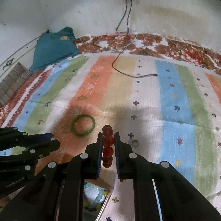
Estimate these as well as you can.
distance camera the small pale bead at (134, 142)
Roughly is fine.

25 cm.

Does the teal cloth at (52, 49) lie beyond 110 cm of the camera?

No.

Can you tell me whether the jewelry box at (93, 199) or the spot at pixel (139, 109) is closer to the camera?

The jewelry box at (93, 199).

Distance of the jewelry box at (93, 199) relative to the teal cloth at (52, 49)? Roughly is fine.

92 cm.

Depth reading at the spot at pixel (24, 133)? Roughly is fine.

12 cm.

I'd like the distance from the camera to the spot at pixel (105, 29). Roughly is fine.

73 cm.

